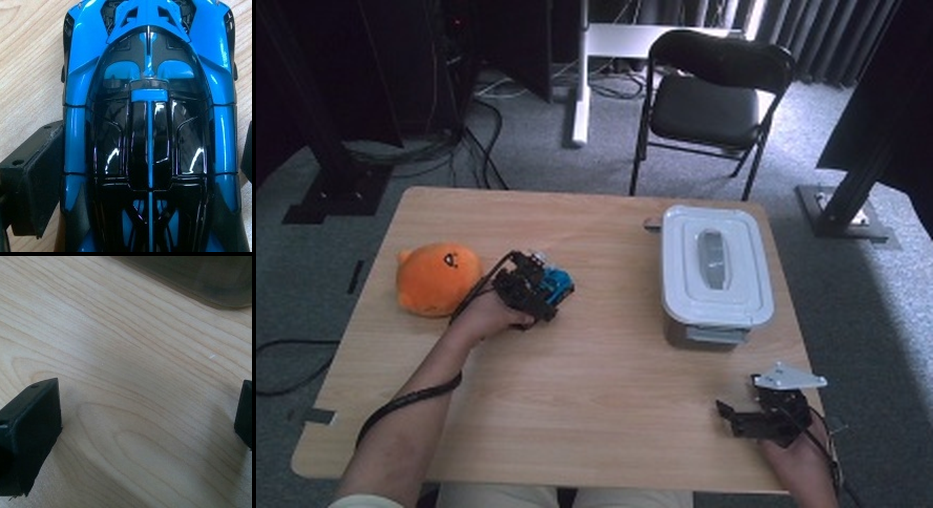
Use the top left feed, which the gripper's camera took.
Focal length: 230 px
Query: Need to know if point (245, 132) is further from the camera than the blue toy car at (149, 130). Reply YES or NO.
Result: YES
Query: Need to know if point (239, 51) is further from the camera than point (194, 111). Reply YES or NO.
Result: YES
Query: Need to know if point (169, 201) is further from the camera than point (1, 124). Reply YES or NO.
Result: NO
